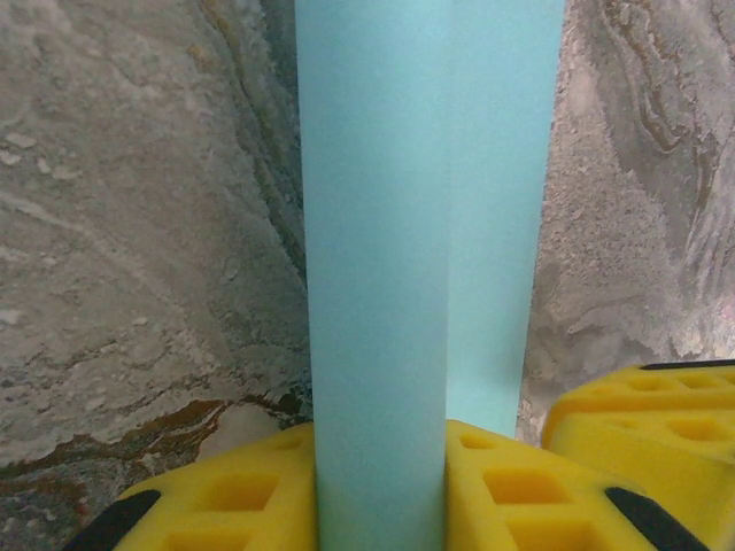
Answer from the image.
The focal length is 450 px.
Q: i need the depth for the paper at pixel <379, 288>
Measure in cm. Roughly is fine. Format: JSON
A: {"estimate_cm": 6}
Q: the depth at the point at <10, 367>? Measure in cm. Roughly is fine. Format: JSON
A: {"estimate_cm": 7}
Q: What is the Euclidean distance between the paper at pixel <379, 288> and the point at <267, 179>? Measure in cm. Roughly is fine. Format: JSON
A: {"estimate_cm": 4}
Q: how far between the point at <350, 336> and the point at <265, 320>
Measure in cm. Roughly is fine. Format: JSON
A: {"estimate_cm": 3}
